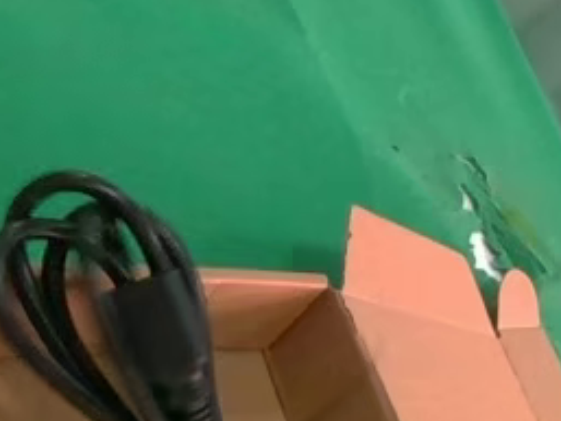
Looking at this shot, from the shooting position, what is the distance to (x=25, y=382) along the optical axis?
1.015 ft

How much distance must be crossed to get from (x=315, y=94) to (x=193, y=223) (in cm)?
15.1

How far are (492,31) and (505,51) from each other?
22 mm

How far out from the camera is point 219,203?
422 mm

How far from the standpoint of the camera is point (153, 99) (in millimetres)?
438

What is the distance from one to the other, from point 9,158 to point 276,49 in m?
0.20

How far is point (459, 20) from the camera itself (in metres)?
0.70

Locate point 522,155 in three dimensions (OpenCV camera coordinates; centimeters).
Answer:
(18.3, -4.2, 63.5)

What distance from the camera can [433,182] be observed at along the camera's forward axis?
54.4cm

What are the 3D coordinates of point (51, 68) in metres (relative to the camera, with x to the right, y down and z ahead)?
(-0.099, -0.062, 0.409)

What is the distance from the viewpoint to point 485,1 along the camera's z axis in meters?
0.76

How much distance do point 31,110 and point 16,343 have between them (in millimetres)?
151

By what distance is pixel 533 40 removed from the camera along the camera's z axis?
2.73m

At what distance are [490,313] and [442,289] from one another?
0.249 ft

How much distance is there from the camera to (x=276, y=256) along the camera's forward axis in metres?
0.42

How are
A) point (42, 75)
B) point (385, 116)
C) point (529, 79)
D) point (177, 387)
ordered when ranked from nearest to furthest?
point (177, 387) → point (42, 75) → point (385, 116) → point (529, 79)

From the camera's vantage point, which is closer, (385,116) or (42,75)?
(42,75)

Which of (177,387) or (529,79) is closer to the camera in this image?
(177,387)

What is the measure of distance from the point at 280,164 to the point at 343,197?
0.137ft

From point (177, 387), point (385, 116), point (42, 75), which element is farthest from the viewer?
point (385, 116)

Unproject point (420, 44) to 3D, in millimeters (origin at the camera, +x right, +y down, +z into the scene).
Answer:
(104, -123, 637)

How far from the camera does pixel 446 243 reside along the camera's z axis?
514 millimetres
